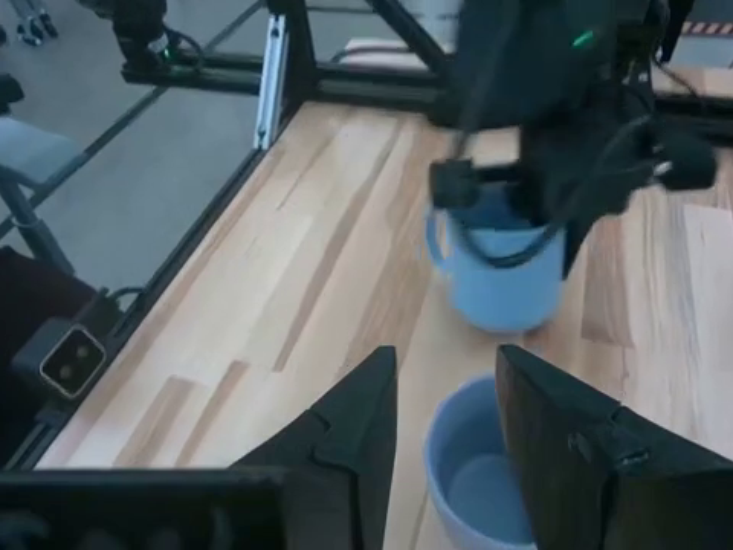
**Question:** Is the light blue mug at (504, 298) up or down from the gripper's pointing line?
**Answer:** down

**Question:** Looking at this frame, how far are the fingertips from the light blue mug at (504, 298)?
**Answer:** 25.4 centimetres

